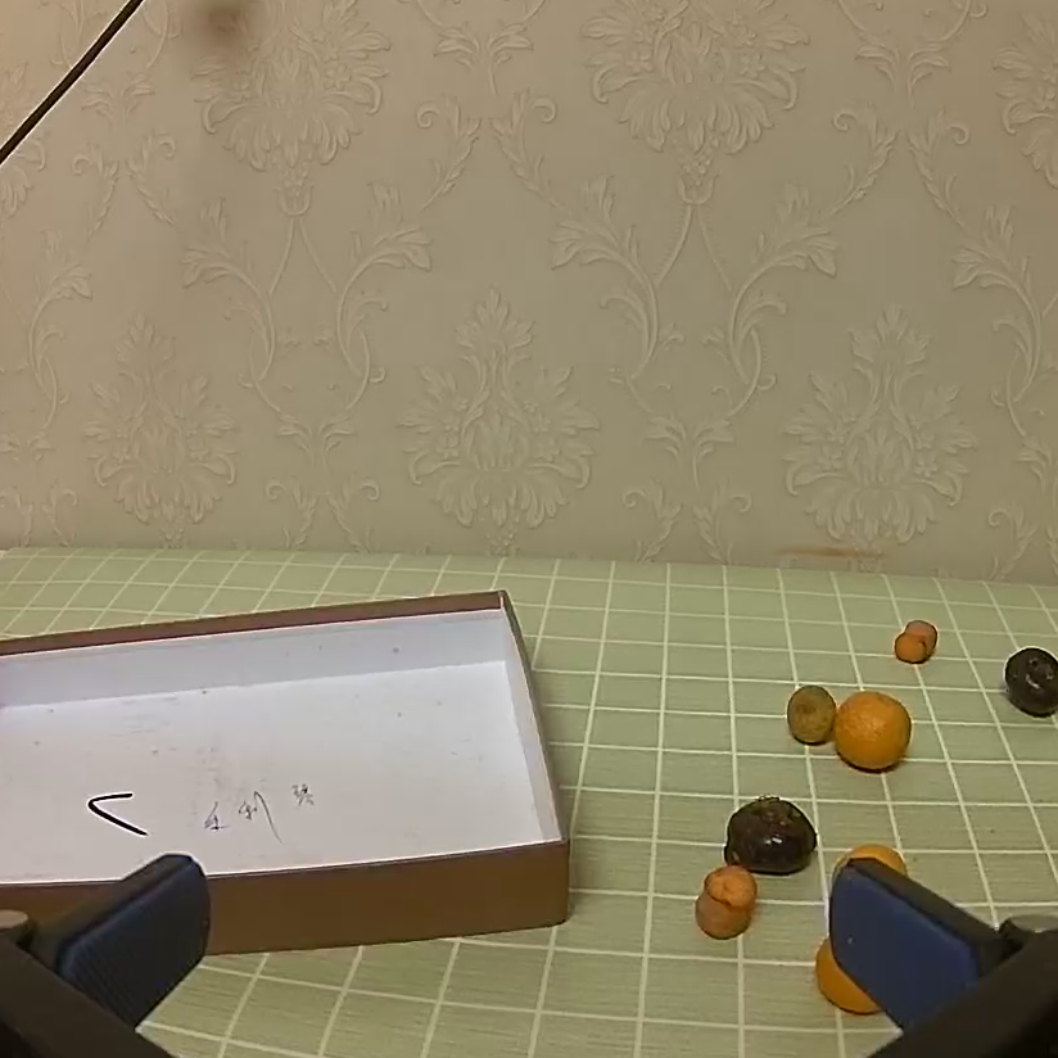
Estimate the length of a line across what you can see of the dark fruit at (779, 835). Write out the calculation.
Real size ≈ 4.0 cm
Opposite edges: (726, 830), (816, 840)
Apparent size = sqrt((816 - 726)^2 + (840 - 830)^2) = 91 px
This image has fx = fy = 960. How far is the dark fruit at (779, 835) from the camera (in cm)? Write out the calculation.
Distance = focal length * real size / apparent size = 960 * 4.0 / 91 = 42.2 cm
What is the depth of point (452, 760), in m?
0.476
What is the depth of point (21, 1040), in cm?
7.0
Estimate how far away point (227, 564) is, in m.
0.670
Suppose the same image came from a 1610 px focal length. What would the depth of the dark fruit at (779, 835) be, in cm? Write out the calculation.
Distance = focal length * real size / apparent size = 1610 * 4.0 / 91 = 70.8 cm
